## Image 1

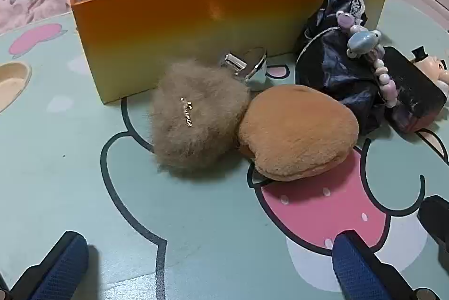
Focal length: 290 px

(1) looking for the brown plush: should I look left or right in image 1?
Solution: right
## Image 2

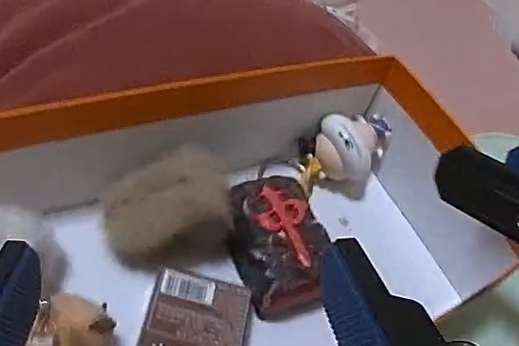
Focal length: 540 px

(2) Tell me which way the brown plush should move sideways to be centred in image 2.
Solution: right
